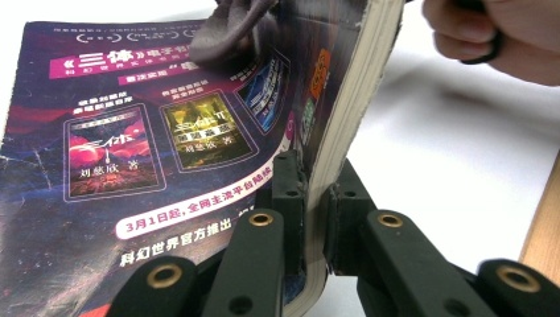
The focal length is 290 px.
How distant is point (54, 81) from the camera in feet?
0.58

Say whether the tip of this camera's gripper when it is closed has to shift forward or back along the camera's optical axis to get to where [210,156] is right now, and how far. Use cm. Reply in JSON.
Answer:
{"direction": "forward", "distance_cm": 3.7}

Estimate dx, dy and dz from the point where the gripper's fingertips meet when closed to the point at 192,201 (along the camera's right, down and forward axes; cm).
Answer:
(-5.0, 1.2, 1.7)

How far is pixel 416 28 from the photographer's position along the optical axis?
0.31m

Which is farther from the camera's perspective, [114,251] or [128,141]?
[128,141]

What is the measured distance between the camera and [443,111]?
0.21 meters

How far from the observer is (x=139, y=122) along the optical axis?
0.16 metres

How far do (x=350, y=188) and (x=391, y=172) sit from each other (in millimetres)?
93

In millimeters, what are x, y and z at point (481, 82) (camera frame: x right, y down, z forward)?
(170, -65, 241)

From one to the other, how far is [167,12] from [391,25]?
0.29m

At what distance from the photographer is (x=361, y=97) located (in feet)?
0.23

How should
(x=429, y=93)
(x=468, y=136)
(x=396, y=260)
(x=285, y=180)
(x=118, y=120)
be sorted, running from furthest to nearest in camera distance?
(x=429, y=93) → (x=468, y=136) → (x=118, y=120) → (x=285, y=180) → (x=396, y=260)

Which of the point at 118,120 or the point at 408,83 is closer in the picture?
the point at 118,120

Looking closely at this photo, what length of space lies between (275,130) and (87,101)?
0.12 m

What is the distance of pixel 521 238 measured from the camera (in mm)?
137

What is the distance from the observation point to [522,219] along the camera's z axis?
0.14 meters

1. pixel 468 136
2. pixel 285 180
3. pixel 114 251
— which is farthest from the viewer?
pixel 468 136

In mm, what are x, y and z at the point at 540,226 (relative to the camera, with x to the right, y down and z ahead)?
(131, 34, 143)

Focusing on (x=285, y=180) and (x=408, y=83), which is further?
(x=408, y=83)

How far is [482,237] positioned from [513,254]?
0.045ft

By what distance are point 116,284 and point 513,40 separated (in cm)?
23.6

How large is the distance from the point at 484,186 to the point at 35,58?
0.948 ft

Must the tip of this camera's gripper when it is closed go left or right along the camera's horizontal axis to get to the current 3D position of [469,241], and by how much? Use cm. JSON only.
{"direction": "right", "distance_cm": 8.0}

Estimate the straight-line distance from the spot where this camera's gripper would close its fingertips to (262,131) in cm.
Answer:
6.0

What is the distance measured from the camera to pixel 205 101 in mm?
182

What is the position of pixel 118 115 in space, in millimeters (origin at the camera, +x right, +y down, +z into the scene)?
(-93, -25, 164)

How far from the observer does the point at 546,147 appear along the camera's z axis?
18.7cm
